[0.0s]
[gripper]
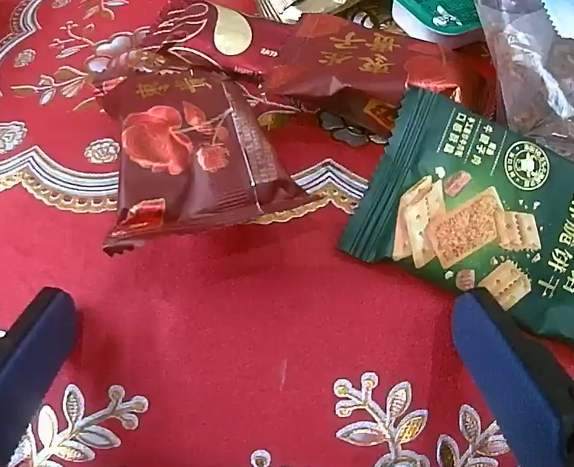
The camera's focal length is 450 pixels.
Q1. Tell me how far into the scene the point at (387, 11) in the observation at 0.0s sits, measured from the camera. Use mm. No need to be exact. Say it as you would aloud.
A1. one hundred eighty millimetres

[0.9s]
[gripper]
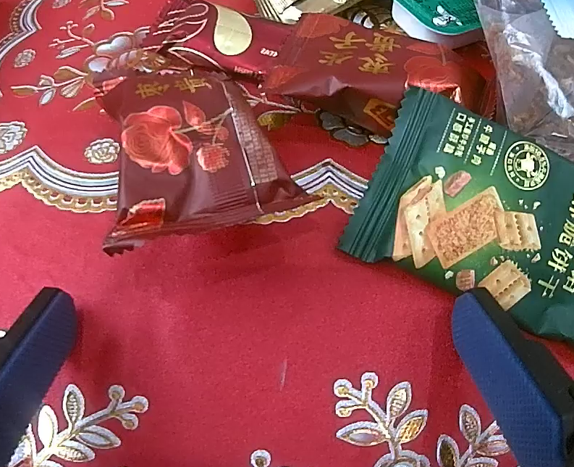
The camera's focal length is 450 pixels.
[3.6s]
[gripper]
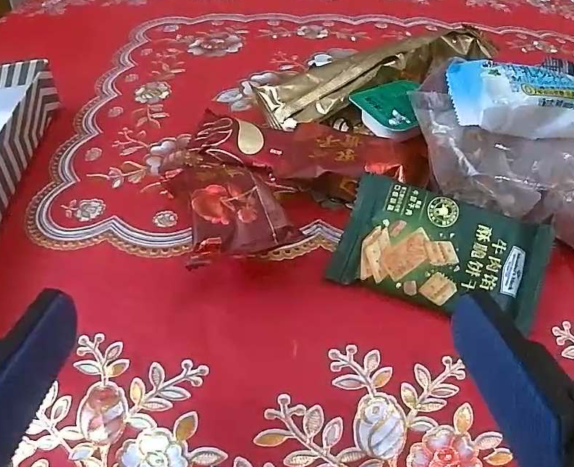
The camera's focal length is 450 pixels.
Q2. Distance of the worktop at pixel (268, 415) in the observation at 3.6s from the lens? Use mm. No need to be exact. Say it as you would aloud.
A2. one hundred fifty-five millimetres

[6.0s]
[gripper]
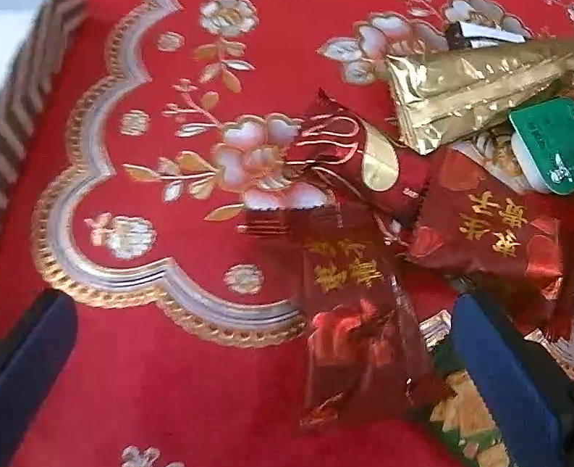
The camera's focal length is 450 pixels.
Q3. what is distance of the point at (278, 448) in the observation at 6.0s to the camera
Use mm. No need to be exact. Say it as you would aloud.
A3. one hundred thirty-nine millimetres

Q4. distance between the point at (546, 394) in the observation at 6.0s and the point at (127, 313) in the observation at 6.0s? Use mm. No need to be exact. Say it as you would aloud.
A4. one hundred twenty-eight millimetres

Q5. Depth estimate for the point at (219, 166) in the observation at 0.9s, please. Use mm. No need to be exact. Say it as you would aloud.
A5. one hundred six millimetres

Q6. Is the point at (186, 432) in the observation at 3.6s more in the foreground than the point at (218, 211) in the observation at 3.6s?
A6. yep

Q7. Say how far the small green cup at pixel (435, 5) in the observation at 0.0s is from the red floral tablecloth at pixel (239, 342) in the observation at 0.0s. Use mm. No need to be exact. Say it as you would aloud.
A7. one hundred fifty millimetres

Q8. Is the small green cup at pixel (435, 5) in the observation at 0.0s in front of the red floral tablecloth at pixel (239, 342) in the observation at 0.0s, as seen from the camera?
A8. nope

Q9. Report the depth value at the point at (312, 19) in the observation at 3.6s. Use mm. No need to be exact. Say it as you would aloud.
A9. three hundred seventy-five millimetres

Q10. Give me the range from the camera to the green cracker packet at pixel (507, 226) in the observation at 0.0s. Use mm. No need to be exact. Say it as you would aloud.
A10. one hundred twelve millimetres

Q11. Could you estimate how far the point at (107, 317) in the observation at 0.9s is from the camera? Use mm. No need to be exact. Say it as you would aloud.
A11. one hundred thirteen millimetres

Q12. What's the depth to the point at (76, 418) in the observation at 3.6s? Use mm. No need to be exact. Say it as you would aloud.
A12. one hundred forty-eight millimetres

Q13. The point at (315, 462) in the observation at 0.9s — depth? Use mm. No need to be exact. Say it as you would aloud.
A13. ninety-nine millimetres

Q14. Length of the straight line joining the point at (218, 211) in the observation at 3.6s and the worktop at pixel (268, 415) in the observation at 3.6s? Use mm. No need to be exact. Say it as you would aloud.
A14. eighty-three millimetres

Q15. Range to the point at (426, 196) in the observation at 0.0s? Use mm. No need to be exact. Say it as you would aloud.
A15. one hundred seventeen millimetres

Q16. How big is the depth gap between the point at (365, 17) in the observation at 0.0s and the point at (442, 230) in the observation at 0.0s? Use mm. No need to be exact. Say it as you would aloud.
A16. sixty-one millimetres

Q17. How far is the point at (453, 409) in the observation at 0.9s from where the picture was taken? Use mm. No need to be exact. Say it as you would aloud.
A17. one hundred six millimetres

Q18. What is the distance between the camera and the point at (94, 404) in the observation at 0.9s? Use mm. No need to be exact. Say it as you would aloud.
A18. one hundred two millimetres

